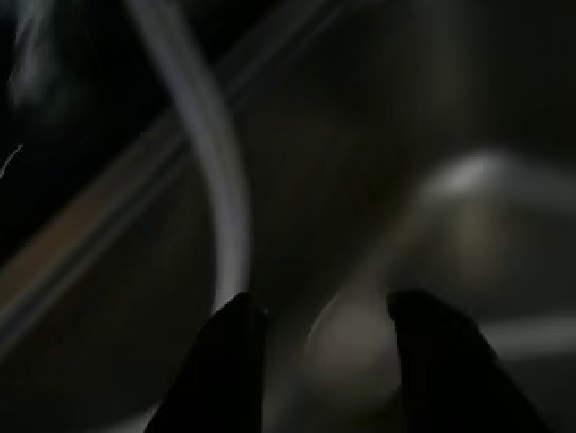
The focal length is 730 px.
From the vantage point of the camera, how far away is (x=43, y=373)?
343 mm

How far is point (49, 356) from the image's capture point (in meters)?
0.346

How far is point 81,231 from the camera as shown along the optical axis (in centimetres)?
35.8

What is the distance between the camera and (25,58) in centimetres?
32.7

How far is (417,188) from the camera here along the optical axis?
21.50 inches

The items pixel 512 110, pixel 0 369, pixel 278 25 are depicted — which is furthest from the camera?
pixel 512 110

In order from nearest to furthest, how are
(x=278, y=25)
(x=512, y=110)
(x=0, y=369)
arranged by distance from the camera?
(x=0, y=369) < (x=278, y=25) < (x=512, y=110)

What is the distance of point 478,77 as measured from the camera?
1.644ft

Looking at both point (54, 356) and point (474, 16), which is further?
point (474, 16)

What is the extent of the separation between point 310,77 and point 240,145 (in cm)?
7.0

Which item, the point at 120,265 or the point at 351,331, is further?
the point at 351,331

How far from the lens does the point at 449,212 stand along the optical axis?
21.47 inches

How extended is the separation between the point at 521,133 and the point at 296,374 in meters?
0.239

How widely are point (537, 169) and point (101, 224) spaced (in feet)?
1.082

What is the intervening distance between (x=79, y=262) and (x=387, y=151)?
250mm

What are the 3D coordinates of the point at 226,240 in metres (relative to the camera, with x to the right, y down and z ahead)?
(-0.035, 0.014, 0.405)

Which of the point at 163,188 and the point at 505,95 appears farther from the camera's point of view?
the point at 505,95

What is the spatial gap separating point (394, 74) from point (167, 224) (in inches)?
7.85

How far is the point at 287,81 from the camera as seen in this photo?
432 mm

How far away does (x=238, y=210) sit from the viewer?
1.325ft

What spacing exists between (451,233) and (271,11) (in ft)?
0.706

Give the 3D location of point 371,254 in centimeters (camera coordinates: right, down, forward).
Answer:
(6.0, 2.8, 51.9)

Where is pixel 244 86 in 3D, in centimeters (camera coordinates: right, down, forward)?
(-2.5, -7.5, 41.2)
